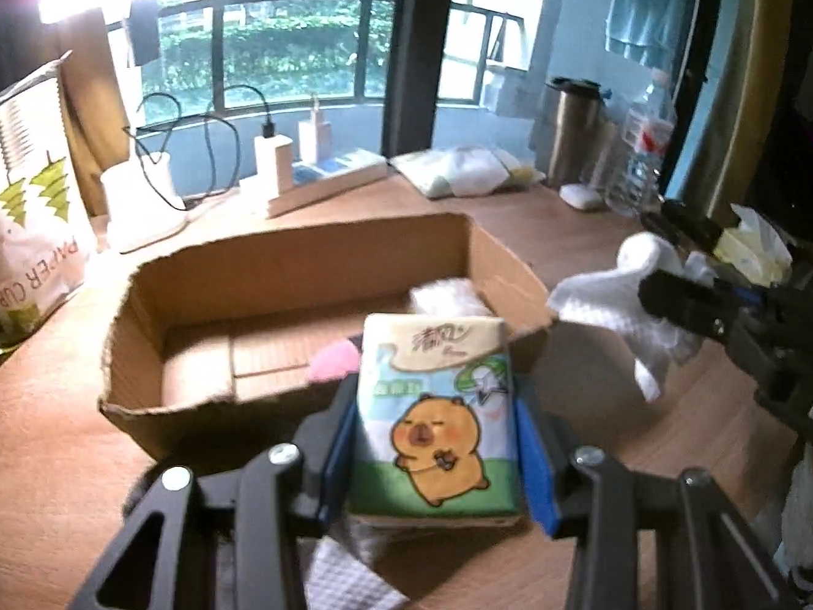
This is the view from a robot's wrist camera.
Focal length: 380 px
I'm curious how wide the tissue pack at (434, 446) is.
~1.7 inches.

What distance separates the white cloth at (597, 297) from the camera?
~5.4 inches.

I need to know which is nearer the camera, the tissue pack at (434, 446) or the cardboard box at (216, 330).
The tissue pack.

